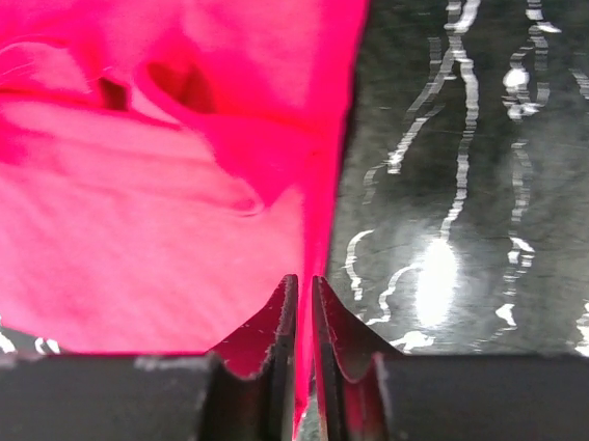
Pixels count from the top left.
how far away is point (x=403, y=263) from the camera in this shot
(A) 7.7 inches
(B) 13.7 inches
A
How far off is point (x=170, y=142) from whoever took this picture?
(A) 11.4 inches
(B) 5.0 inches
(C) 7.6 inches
C
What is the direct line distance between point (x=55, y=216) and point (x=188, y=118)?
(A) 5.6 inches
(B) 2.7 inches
A
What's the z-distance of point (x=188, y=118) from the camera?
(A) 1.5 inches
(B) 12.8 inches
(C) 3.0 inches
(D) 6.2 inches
D
